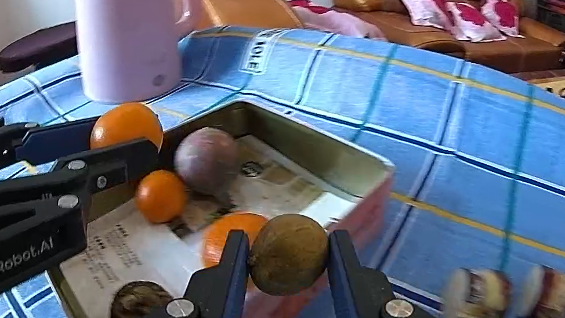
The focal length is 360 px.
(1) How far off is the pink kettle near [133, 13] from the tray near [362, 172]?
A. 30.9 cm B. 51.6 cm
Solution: A. 30.9 cm
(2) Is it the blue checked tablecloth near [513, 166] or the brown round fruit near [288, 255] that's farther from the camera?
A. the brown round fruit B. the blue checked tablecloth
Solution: B. the blue checked tablecloth
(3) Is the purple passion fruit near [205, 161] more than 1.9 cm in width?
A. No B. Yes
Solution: B. Yes
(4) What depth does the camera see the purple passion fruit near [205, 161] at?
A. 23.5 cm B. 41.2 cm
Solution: A. 23.5 cm
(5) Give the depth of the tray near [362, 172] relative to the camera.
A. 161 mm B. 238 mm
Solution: B. 238 mm
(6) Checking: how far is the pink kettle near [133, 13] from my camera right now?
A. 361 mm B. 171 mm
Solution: A. 361 mm
